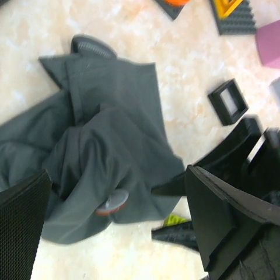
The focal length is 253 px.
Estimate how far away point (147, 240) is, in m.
0.37
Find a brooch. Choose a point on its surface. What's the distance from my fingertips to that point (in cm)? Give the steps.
Where the fingertips would meet: pixel (120, 172), depth ≈ 14.9 cm
Brooch: pixel (113, 202), depth ≈ 26.6 cm
Ahead = object depth − fingertip depth = 26.6 − 14.9 = 11.7 cm
Right of the fingertips ≈ -0.8 cm
Down from the fingertips ≈ 4.6 cm
Straight-line distance = √(ahead² + right² + down²) = √(11.7² + (-0.8)² + 4.6²) = 12.6 cm
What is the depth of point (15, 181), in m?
0.26
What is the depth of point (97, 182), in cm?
25.0
